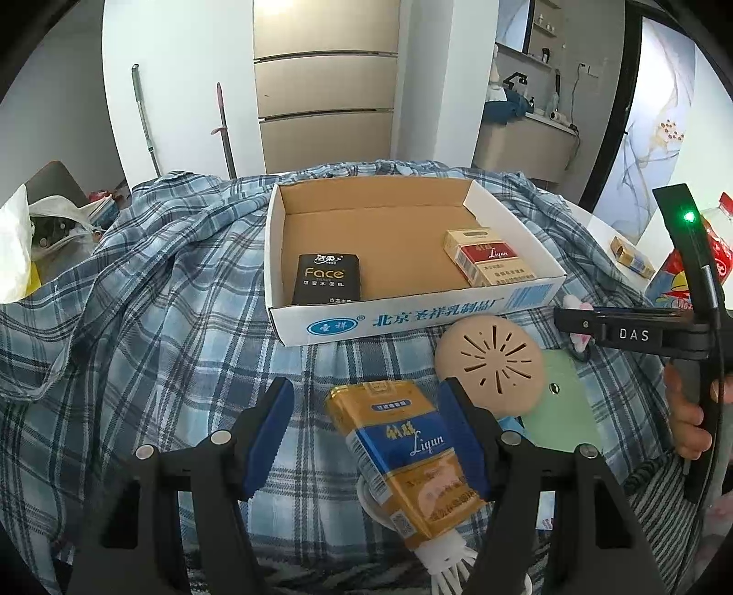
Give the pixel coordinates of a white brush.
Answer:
(451, 563)

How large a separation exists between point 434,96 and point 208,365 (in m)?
1.41

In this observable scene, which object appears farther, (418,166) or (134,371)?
(418,166)

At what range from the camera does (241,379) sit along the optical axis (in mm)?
170

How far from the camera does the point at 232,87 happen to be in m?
0.97

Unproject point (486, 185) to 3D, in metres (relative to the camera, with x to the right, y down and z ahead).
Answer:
(0.177, -0.183, 0.362)

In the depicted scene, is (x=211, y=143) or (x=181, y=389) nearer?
(x=181, y=389)

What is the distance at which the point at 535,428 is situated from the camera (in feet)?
0.49

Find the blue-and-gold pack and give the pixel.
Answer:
(403, 453)

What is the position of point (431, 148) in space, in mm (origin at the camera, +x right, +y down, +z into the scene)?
(320, -786, 1199)

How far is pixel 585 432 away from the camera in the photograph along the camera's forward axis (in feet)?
0.47

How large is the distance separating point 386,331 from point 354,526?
0.13 meters

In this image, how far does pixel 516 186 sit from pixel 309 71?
0.88m

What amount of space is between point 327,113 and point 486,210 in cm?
89.5

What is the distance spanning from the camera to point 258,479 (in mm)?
69

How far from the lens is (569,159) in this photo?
1.28 meters

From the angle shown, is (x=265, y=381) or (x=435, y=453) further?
(x=265, y=381)

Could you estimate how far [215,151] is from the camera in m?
1.21

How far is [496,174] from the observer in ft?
1.17
